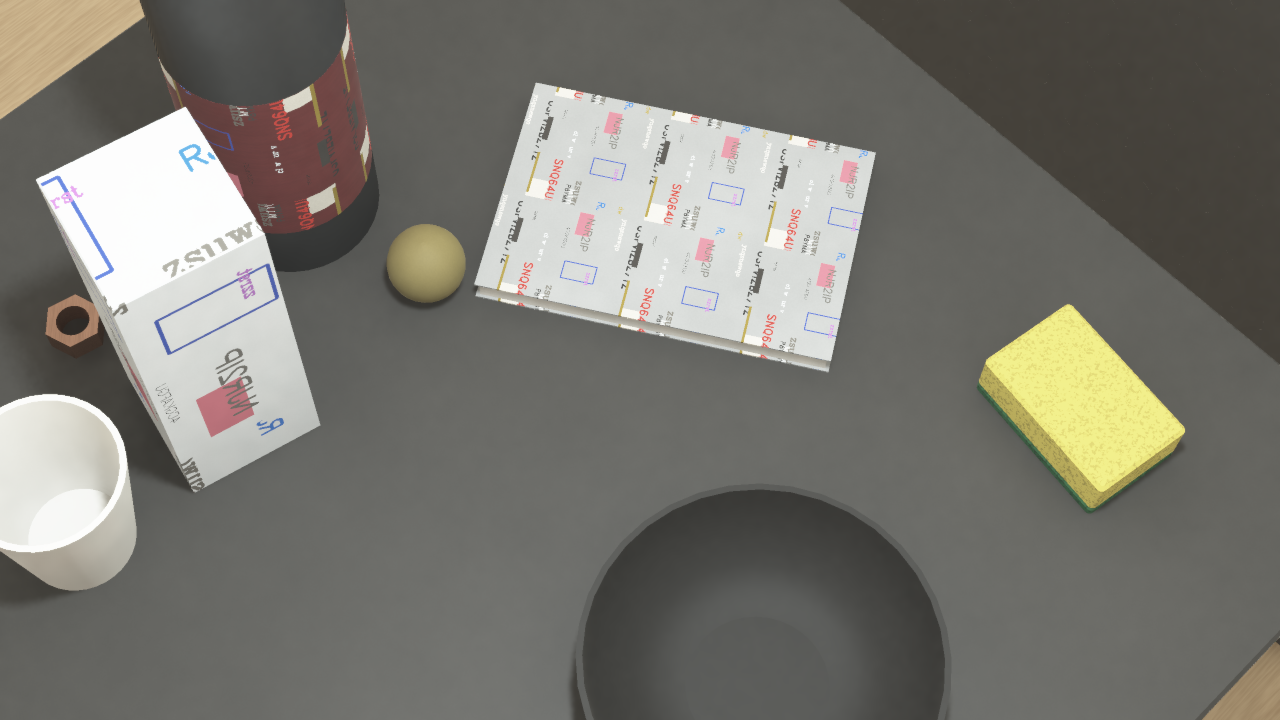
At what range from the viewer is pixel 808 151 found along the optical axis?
1.099 m

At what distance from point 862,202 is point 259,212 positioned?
30.8cm

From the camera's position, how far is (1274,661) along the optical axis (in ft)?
6.012

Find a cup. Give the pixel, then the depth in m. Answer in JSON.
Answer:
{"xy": [64, 492], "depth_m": 1.017}

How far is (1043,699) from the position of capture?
98.3 centimetres

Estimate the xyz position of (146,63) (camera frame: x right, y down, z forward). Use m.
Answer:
(-0.267, -0.160, 1.132)

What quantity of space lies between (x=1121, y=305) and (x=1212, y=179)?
432 mm

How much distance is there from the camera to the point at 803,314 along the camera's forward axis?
3.465 feet

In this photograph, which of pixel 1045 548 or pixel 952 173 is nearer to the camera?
pixel 1045 548

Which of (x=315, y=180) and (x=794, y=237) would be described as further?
(x=794, y=237)

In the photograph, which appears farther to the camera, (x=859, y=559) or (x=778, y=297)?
(x=778, y=297)

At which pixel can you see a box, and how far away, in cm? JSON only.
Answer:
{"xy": [185, 295], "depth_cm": 87.1}

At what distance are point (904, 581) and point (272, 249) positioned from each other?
0.357 metres

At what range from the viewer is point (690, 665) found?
98.3cm

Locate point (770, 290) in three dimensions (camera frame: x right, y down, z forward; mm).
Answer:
(66, -35, 1062)

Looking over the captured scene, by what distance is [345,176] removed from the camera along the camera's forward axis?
40.38 inches

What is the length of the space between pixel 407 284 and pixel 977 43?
2.244ft

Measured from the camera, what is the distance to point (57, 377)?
1.048m

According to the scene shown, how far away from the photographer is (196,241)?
86.3cm
